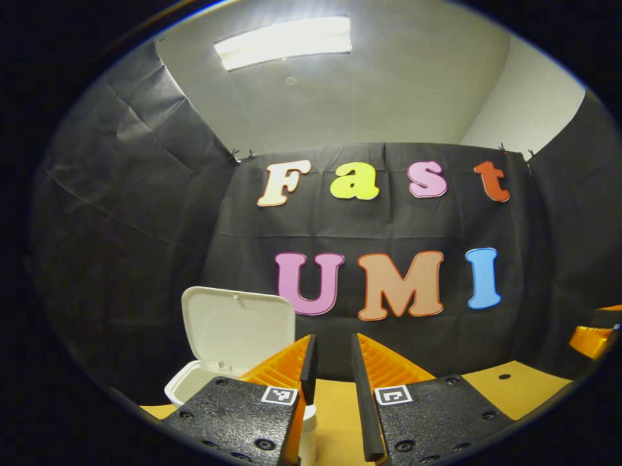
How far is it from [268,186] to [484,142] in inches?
71.73

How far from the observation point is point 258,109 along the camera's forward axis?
5.451ft

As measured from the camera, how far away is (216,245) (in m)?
0.985

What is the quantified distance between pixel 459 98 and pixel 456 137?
554 mm

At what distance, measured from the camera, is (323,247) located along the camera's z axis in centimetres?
85.7

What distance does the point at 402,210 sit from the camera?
2.620 ft

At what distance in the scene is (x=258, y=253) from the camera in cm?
92.7

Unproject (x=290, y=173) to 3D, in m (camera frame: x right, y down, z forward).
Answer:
(-0.116, -0.364, 1.058)

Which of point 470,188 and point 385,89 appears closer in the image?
point 470,188

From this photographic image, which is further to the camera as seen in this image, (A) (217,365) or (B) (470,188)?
(B) (470,188)

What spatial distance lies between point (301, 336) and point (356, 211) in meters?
0.656

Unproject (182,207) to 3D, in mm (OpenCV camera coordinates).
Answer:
(-569, -125, 770)

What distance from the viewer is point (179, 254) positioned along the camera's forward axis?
75.9 cm

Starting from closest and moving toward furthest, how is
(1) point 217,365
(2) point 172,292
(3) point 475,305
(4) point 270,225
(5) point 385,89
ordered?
(1) point 217,365 → (3) point 475,305 → (2) point 172,292 → (4) point 270,225 → (5) point 385,89

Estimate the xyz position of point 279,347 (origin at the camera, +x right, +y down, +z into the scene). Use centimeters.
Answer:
(-6.3, 23.2, 31.4)

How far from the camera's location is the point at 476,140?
1.260 metres

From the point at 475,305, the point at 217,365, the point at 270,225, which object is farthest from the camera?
the point at 270,225

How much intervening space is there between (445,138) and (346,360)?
2310 millimetres

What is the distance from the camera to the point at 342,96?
4.709ft

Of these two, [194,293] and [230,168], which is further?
[230,168]

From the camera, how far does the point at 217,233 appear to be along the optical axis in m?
1.012

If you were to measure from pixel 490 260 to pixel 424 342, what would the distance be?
0.458 metres

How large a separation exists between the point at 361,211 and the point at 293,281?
449 millimetres
